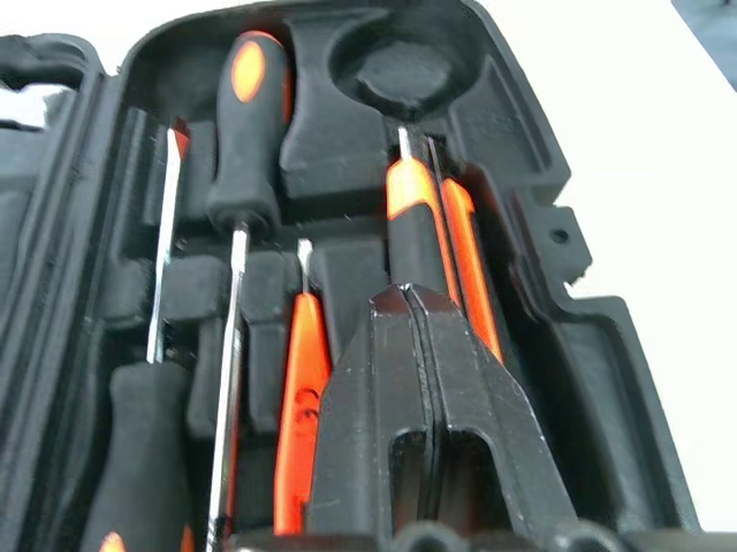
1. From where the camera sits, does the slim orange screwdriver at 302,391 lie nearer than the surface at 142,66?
Yes
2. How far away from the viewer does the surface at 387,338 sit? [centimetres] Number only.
6.9
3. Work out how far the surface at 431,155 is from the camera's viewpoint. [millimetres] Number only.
146
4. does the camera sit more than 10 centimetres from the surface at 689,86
Yes
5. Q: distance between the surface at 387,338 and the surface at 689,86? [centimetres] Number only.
19.0
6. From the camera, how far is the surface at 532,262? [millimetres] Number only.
120
